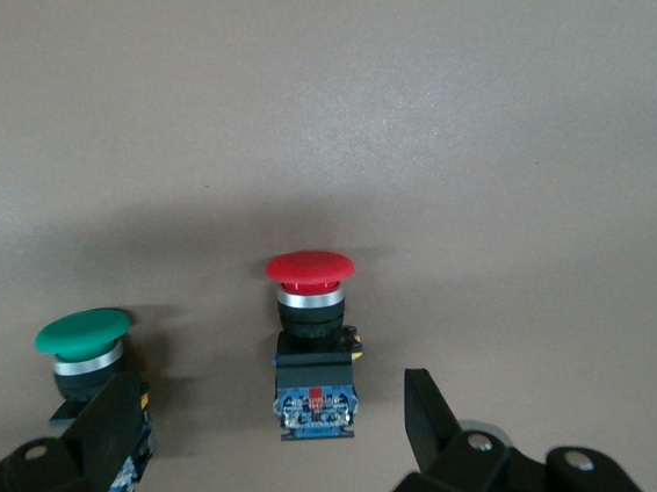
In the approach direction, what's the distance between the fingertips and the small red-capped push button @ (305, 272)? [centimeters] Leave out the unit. 3.4
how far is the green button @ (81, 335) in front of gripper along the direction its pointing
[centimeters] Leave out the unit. 3.1
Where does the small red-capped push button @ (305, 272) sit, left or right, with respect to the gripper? right
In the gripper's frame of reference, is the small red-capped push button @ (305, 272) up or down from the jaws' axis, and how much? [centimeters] up 3.2
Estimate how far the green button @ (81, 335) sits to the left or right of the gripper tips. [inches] left 3.3
